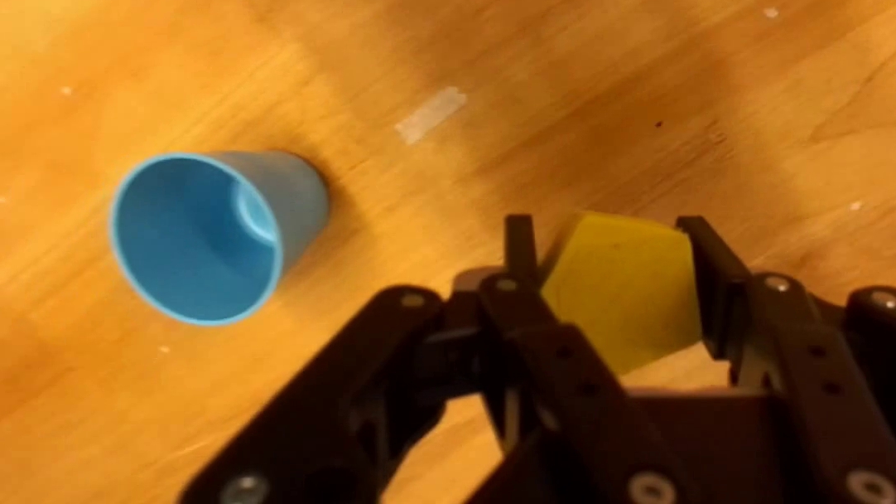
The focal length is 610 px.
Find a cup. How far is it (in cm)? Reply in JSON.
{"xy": [220, 212], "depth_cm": 33.5}
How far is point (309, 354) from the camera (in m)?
0.37
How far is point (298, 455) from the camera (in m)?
0.08
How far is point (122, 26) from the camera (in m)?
0.34
